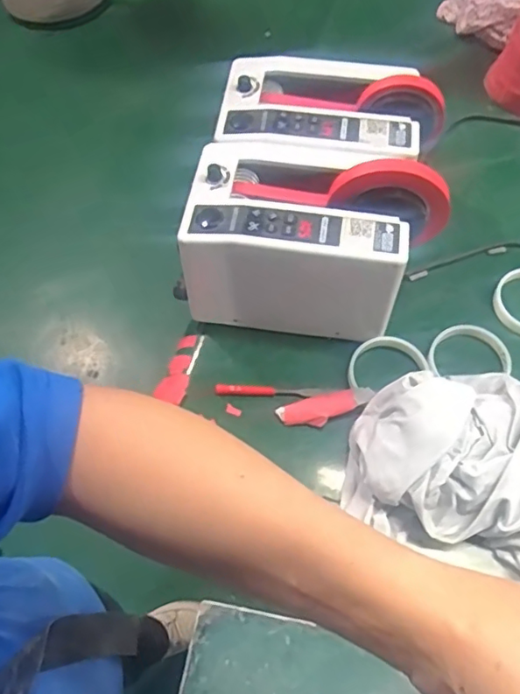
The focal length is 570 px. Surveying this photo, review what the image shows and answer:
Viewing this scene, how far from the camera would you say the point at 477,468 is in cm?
47.9

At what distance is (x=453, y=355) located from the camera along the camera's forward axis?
1.967ft

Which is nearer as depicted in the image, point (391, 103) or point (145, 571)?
point (391, 103)

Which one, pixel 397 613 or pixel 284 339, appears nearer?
pixel 397 613

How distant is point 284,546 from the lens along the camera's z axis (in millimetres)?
221

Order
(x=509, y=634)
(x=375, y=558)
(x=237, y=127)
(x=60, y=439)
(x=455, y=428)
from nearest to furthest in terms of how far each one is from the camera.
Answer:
(x=509, y=634) → (x=375, y=558) → (x=60, y=439) → (x=455, y=428) → (x=237, y=127)

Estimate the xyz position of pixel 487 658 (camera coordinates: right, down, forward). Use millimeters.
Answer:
(70, 95, 172)

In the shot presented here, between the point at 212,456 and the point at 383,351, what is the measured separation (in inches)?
15.33

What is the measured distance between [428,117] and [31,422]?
52.6 cm

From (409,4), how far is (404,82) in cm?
41.6

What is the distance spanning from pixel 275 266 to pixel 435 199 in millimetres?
202

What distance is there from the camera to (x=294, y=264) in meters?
0.655

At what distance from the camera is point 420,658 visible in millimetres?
190

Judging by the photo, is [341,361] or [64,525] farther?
[64,525]

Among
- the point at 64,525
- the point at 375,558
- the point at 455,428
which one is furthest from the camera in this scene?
the point at 64,525

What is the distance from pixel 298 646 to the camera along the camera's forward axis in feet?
1.593

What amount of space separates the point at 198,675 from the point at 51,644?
0.148 metres

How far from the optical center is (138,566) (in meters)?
1.143

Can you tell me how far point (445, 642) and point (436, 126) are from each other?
0.565 m

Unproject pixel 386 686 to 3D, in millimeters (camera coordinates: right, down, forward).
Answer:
(105, 280, 468)

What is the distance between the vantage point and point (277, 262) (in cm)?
65.5

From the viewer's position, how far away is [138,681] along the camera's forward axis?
3.430 feet

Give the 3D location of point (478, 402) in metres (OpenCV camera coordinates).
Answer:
(0.201, 0.050, 0.513)
